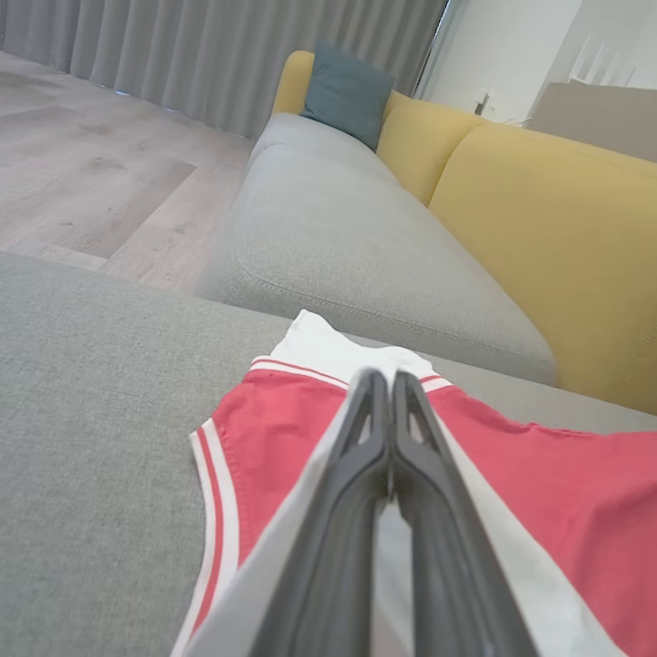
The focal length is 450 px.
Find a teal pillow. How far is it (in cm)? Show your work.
Pixel: (348, 89)
Edge pixels: (310, 77), (382, 113)
Size in pixels = √((382 − 310)² + (113 − 77)²) = 80 px
Actual size ≈ 43.3 cm
Distance from the camera = focal length × actual size / size in pixels = 450 × 43.3 / 80 = 243.6 cm
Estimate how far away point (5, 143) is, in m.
1.482
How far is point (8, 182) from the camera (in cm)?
125.0
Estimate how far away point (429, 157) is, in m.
1.697
